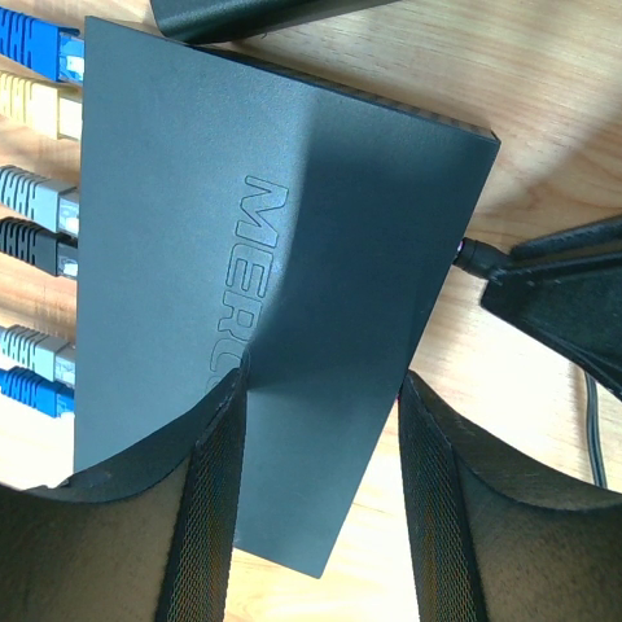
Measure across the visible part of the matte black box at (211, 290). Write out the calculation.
Real size ≈ 9.7 cm
Edges: (80, 247), (411, 357)
Size in pixels = √((411 − 80)² + (357 − 247)²) = 349 px
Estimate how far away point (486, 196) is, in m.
0.138
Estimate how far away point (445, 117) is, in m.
0.125
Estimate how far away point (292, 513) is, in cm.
17.0
